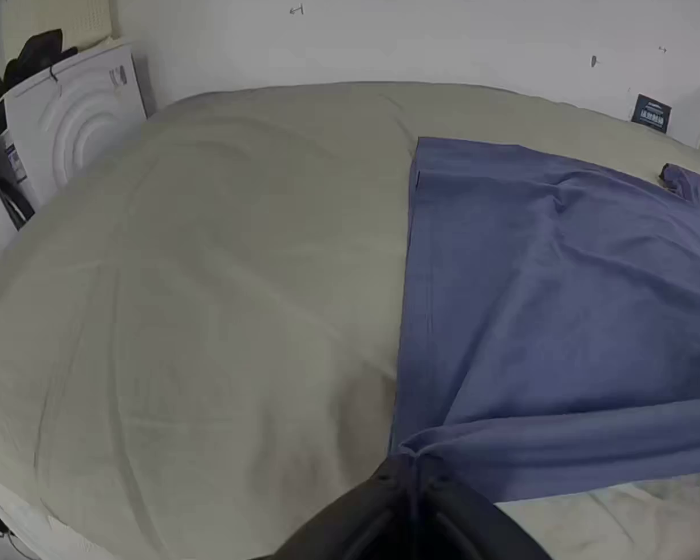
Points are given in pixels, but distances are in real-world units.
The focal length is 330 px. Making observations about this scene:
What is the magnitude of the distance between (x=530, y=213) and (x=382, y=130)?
11.67 inches

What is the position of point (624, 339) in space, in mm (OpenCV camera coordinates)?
(191, 37, 169)

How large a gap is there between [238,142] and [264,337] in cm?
41.3

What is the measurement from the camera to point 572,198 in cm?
29.8

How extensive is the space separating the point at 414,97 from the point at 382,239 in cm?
56.7

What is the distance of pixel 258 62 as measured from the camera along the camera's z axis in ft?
3.13

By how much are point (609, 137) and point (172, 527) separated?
93.4 centimetres

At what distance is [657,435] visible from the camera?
0.11 meters

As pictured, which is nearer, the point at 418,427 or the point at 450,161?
the point at 418,427

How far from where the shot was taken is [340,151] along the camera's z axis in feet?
1.39

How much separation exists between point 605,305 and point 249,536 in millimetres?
283

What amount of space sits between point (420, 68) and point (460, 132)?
61.5cm

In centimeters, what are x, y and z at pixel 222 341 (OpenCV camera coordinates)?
(-9.0, 4.0, 21.8)

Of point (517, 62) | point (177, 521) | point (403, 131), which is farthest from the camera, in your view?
point (517, 62)

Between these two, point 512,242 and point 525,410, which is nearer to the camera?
point 525,410

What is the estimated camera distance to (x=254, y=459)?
158 millimetres

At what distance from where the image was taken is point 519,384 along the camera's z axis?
163 mm

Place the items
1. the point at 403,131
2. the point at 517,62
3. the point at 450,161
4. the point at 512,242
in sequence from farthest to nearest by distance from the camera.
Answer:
the point at 517,62
the point at 403,131
the point at 450,161
the point at 512,242

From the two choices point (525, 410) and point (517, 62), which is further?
point (517, 62)

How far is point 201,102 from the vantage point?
0.88 metres

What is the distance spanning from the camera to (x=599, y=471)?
113mm

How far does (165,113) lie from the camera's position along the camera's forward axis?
861 mm

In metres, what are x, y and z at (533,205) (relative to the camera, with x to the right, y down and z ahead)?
(0.179, -0.081, 0.287)
